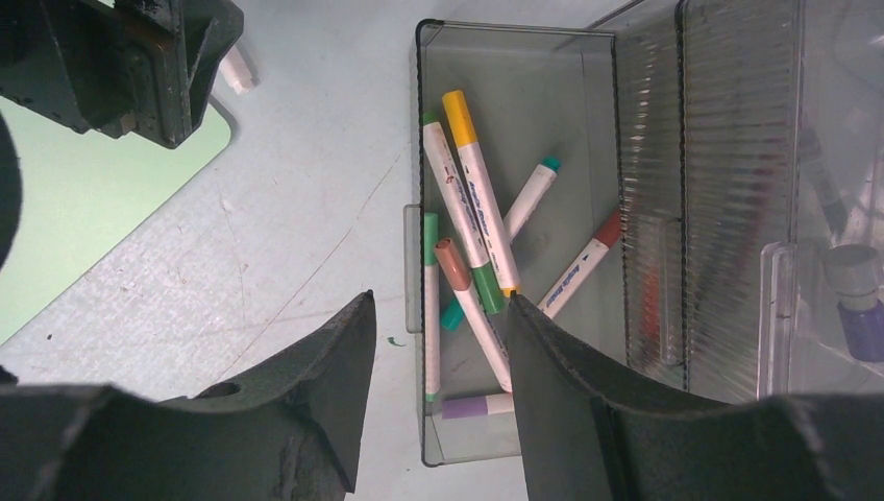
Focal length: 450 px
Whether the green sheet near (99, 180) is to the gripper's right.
No.
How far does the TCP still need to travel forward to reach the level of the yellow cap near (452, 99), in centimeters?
14.1
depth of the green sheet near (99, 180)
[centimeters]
24.4
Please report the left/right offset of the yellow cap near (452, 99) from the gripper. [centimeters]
right by 0.6
